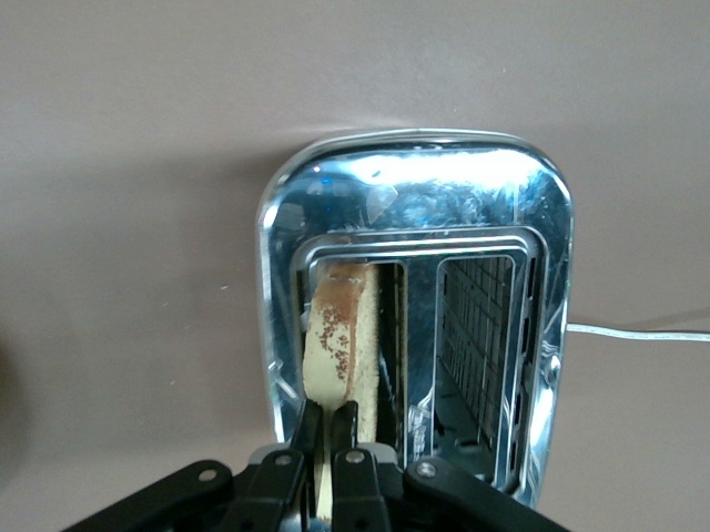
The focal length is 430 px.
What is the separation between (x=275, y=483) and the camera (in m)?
0.106

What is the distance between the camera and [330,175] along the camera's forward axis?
0.176 metres

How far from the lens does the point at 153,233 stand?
14.22 inches

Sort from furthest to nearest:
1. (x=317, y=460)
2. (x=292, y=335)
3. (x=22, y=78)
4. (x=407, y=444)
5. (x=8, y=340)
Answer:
1. (x=8, y=340)
2. (x=22, y=78)
3. (x=407, y=444)
4. (x=292, y=335)
5. (x=317, y=460)

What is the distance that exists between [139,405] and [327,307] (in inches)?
13.37

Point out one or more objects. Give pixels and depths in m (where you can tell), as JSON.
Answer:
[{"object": "toaster", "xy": [416, 200], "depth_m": 0.180}, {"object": "toast", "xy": [338, 338], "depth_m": 0.156}, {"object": "white cable", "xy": [638, 334]}]

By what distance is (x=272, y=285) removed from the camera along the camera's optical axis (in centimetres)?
19.1

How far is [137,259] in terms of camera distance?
0.367 m

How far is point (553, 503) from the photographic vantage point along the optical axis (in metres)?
0.486

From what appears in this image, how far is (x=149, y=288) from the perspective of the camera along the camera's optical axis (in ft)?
1.233

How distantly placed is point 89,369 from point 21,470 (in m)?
0.139

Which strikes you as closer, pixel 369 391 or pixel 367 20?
pixel 369 391

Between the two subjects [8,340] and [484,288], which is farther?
[8,340]

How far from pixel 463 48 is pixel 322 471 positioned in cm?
31.9

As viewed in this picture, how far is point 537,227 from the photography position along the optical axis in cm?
19.1

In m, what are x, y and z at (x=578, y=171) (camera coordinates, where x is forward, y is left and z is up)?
(0.368, -0.191, 0.083)

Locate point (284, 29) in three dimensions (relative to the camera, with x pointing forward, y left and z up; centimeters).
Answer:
(32.0, 5.5, 17.9)

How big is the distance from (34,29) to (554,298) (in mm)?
392
